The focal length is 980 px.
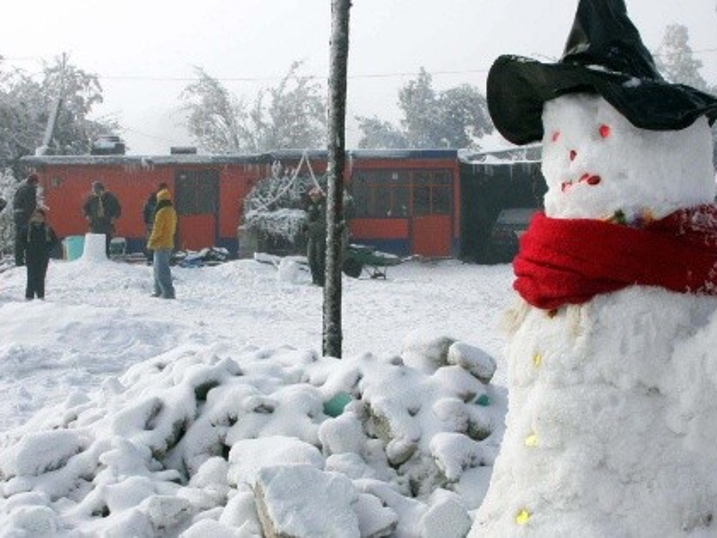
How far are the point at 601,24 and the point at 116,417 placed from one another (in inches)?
144

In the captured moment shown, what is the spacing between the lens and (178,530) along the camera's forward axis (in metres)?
4.35

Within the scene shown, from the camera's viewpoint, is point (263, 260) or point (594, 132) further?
point (263, 260)

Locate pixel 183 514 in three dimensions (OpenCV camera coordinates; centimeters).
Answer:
(-79, 111, 438)

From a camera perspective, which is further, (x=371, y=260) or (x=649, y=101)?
(x=371, y=260)

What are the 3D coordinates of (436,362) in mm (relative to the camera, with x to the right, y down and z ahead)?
(459, 556, 5852)

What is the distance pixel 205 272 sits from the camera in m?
17.8

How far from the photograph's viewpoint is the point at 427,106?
52607 millimetres

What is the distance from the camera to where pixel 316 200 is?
1602 centimetres

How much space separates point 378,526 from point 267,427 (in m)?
1.15

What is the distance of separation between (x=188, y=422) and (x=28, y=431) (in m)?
1.26

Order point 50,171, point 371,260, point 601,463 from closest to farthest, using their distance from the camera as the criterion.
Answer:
point 601,463 < point 371,260 < point 50,171

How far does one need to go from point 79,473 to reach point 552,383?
3.37 metres

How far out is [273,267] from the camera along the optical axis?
18.7m

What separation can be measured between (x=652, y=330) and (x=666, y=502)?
37 centimetres

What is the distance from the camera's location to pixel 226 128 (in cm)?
4502

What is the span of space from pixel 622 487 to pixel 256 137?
4418 cm

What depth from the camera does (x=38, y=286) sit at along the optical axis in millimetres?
13565

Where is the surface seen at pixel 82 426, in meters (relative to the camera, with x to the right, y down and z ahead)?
(-1.59, 0.91, 5.61)

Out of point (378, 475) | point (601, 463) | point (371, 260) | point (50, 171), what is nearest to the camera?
point (601, 463)

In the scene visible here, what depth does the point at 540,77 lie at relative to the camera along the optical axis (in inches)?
93.9

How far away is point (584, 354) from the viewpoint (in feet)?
7.20

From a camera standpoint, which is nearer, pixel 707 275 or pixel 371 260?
pixel 707 275
